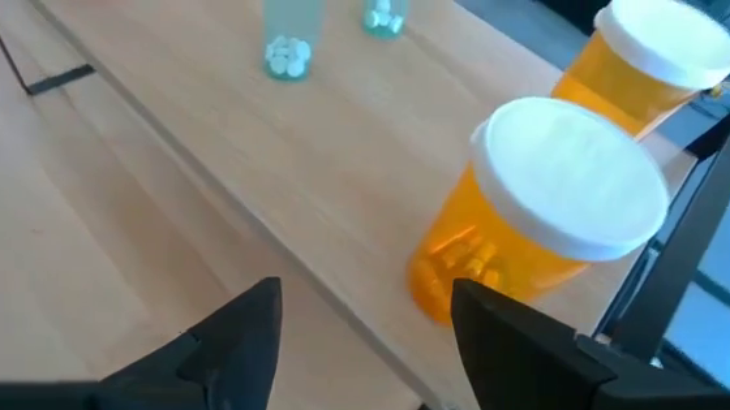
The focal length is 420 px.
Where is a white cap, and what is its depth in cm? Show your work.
Pixel: (571, 184)
Endpoints: (485, 122), (650, 236)
Apparent size = √((650 - 485)² + (236 - 122)²) = 201 px
Actual size ≈ 4.7 cm
Distance = focal length · actual size / apparent size = 420 · 4.7 / 201 = 9.8 cm
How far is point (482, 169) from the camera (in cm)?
10.6
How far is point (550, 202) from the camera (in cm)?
9.7
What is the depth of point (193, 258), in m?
0.300
